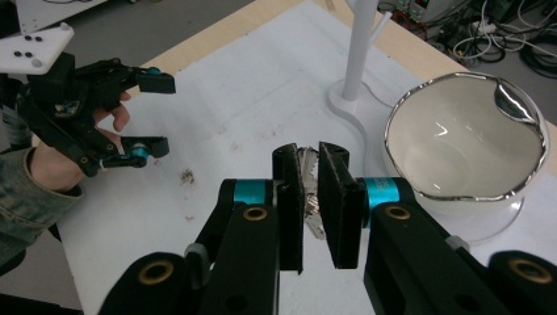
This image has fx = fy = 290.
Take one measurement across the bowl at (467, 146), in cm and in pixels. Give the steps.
Actual size ≈ 13.2 cm
Edges: (412, 89), (523, 197)
Size in pixels = √((523 - 412)² + (197 - 89)²) = 155 px
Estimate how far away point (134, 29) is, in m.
1.55
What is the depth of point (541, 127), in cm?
22.6
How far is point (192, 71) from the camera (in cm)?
45.9
